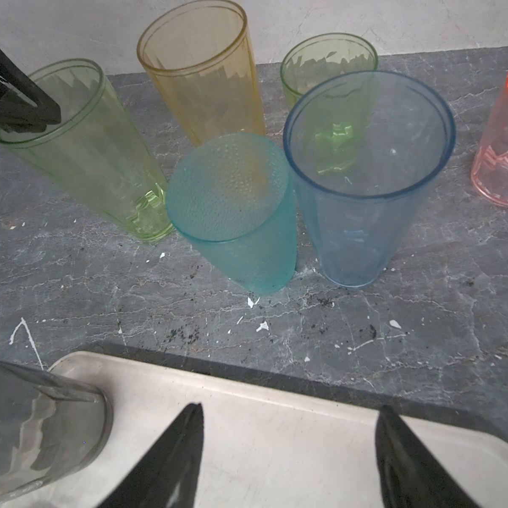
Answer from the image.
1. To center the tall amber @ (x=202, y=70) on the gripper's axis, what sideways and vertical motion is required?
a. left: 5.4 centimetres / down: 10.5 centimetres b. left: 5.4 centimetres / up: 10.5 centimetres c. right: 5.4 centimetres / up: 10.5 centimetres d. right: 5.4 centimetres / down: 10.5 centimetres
b
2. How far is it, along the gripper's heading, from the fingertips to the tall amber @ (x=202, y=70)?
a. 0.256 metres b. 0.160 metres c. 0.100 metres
b
